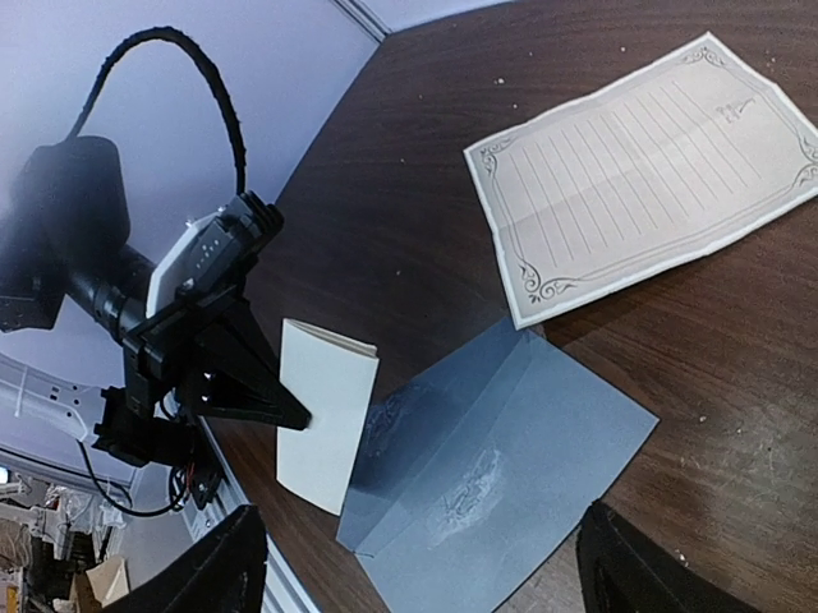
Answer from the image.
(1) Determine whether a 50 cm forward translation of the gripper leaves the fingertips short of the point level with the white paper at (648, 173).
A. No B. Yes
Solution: A. No
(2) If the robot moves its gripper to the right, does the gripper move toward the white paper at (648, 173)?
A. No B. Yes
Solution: B. Yes
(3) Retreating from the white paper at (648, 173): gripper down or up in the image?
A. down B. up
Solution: A. down
